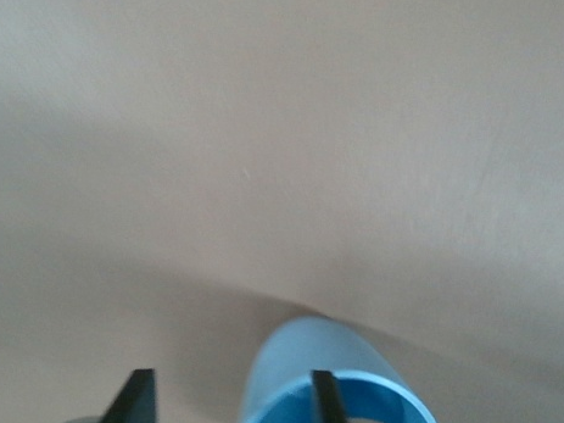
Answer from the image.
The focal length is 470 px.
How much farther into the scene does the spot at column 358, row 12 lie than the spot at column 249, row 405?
The spot at column 358, row 12 is more remote from the camera than the spot at column 249, row 405 by 71 mm.
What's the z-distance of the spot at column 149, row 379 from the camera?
Seen from the camera, the spot at column 149, row 379 lies at a depth of 148 mm.
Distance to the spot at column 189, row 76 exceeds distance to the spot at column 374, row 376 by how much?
Measured from the camera, the spot at column 189, row 76 sits behind the spot at column 374, row 376 by 85 mm.
